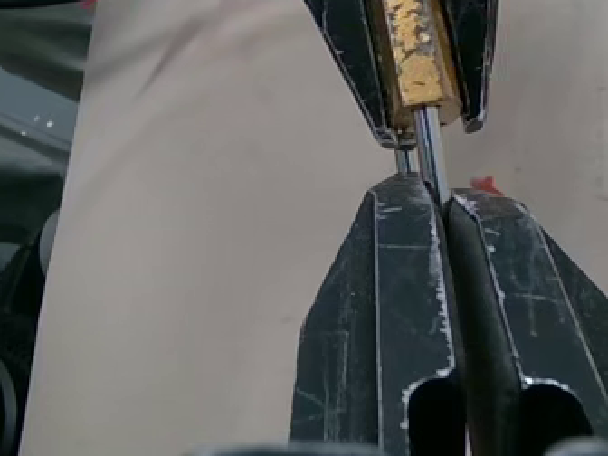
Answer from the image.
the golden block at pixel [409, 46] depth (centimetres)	9.9
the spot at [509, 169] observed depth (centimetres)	22.0
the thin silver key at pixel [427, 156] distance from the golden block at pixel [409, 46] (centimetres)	1.6
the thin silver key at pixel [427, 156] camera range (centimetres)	10.2
